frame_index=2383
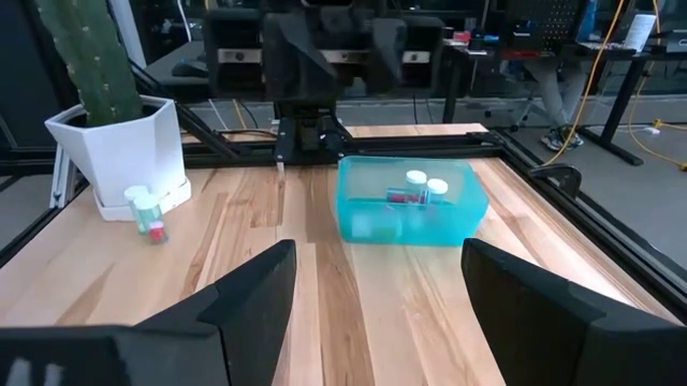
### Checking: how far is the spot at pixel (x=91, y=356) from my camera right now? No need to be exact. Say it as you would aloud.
three centimetres

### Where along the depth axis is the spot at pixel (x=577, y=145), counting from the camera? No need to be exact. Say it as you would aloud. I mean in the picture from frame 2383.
two hundred eighty-three centimetres

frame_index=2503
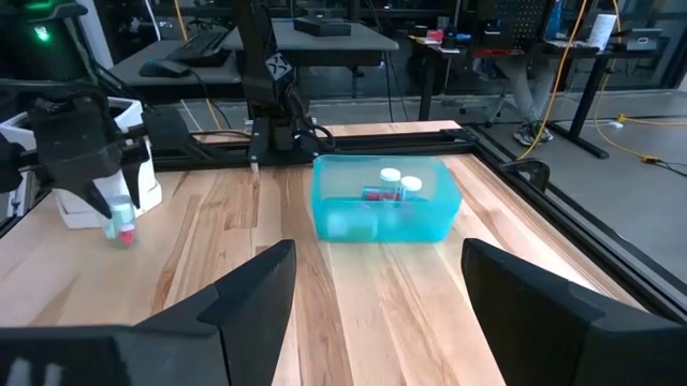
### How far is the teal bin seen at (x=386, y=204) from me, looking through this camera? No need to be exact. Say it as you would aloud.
forty centimetres

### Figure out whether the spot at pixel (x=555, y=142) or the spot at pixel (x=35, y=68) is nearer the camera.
the spot at pixel (x=35, y=68)

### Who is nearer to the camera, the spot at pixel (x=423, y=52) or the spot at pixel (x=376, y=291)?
the spot at pixel (x=376, y=291)

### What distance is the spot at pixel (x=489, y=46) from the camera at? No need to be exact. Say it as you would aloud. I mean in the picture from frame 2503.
two hundred thirteen centimetres

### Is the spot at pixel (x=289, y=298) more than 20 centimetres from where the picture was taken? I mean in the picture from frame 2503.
no

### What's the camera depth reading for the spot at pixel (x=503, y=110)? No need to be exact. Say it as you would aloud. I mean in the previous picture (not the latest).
three hundred forty-six centimetres

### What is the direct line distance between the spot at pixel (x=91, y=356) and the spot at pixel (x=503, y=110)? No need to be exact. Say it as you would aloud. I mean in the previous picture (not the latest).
three hundred eighty-six centimetres

